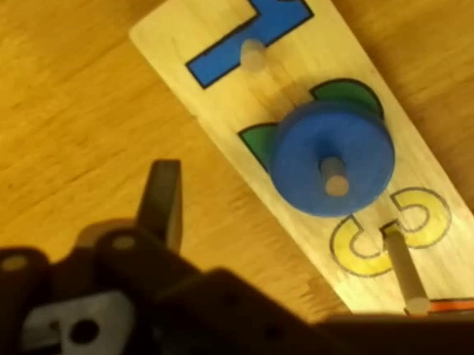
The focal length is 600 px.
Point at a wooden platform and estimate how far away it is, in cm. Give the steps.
Location: (319, 50)
Opposite edges: (270, 213), (410, 120)
Size in the image = sqrt((410 - 270)^2 + (213 - 120)^2) = 168 px
Physical size: about 5.4 cm
Distance = focal length * physical size / size in the image = 600 * 5.4 / 168 = 19.3 cm
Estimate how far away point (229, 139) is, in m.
0.189
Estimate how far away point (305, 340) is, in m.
0.081
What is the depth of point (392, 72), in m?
0.190
